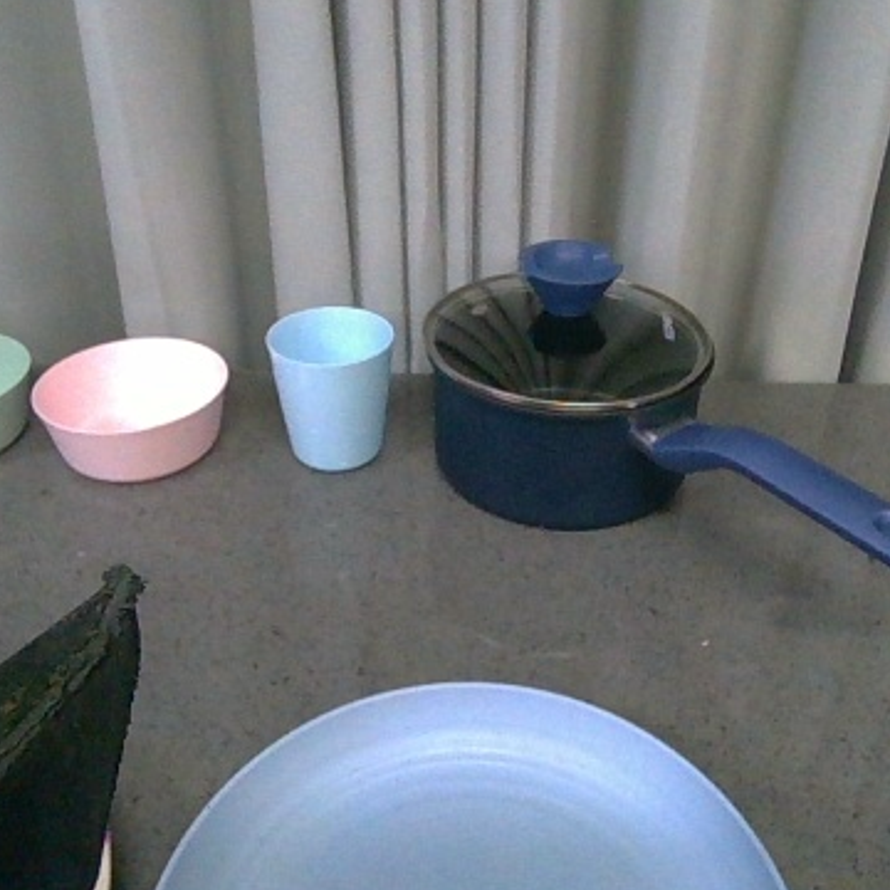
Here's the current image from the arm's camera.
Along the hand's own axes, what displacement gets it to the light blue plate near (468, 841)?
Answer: left: 0.4 cm, then down: 27.5 cm, then forward: 17.0 cm
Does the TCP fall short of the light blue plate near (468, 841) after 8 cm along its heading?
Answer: yes
